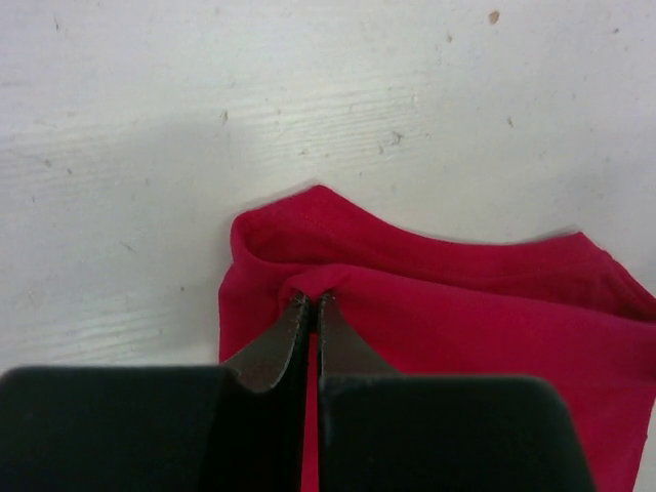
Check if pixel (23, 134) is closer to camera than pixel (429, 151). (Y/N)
Y
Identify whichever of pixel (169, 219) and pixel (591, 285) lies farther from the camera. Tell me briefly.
Probably pixel (591, 285).
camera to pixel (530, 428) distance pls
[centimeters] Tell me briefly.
Maybe 3.2 centimetres.
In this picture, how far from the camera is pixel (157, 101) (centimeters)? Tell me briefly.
Estimated at 14.6 centimetres.
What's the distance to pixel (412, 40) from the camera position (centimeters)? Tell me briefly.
About 16.6 centimetres from the camera.
